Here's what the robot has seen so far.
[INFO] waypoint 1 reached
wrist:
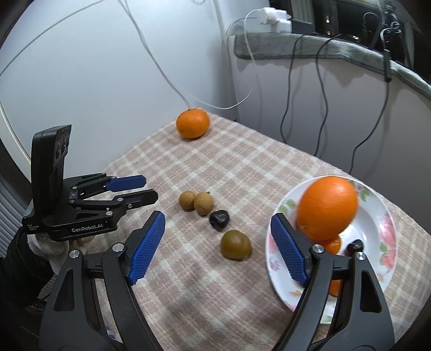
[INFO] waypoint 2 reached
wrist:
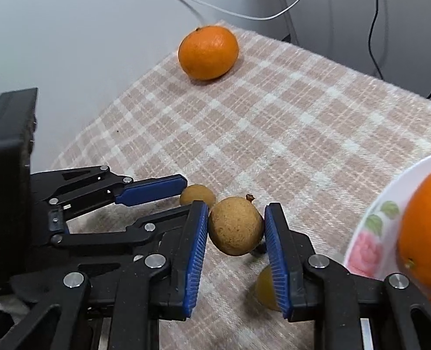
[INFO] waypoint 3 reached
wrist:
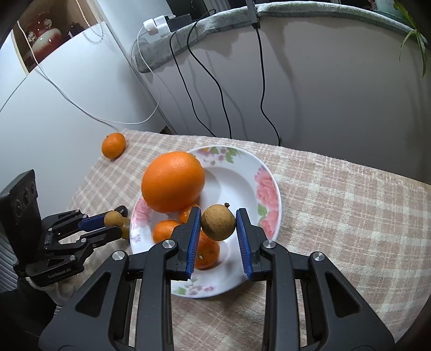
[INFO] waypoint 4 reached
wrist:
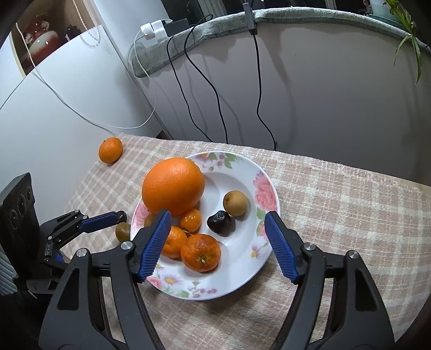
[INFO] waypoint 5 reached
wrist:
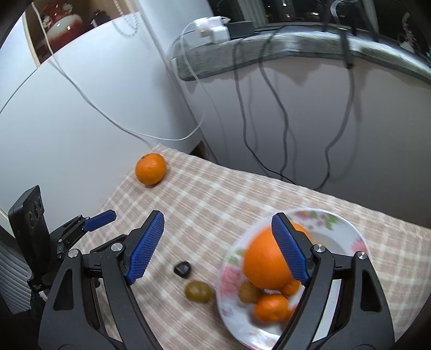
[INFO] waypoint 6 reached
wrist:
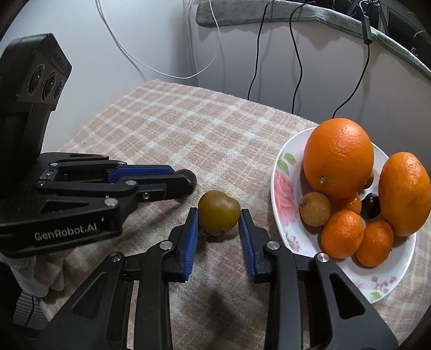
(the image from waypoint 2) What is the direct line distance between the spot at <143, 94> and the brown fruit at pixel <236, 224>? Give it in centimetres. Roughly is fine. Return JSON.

{"result_cm": 29}

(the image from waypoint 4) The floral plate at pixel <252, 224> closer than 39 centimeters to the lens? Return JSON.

{"result": true}

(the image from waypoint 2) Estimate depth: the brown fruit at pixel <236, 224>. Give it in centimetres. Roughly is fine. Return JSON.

{"result_cm": 11}

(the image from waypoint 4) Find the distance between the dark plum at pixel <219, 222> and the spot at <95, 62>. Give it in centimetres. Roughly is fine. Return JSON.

{"result_cm": 58}

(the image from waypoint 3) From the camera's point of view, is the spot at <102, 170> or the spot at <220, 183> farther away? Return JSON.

{"result": "spot at <102, 170>"}

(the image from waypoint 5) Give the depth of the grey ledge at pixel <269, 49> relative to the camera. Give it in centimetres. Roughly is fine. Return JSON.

{"result_cm": 23}

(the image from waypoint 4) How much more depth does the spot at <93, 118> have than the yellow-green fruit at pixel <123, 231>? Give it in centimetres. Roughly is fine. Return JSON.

{"result_cm": 20}

